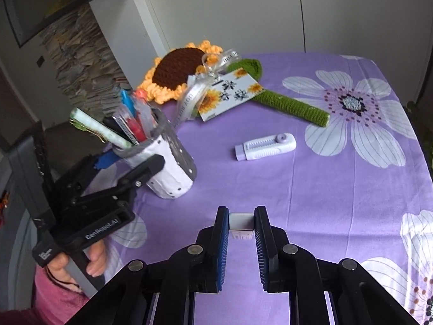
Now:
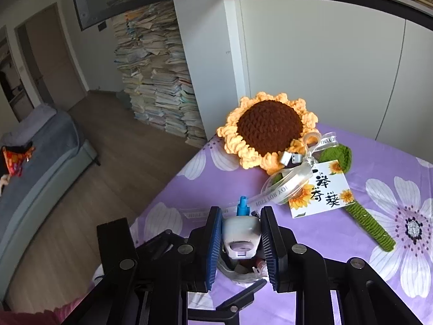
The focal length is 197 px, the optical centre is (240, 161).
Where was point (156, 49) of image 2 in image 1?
[90, 60]
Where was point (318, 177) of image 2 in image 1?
[224, 85]
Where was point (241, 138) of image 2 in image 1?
[155, 84]
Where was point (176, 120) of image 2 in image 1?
hidden
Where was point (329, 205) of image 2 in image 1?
[238, 100]
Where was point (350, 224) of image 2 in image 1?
[270, 114]
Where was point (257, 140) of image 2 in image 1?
[166, 78]
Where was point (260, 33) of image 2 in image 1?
[169, 8]
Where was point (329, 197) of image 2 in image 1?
[237, 94]
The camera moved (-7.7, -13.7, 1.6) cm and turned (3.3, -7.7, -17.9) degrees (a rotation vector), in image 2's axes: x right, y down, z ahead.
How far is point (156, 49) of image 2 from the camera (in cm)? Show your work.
Same point in image 1: (90, 60)
Lens distortion: too large to triangulate
Depth by eye ≈ 87.2 cm
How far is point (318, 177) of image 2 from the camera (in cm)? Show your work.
Same point in image 1: (224, 85)
Lens distortion: too large to triangulate
Depth by eye ≈ 31.2 cm
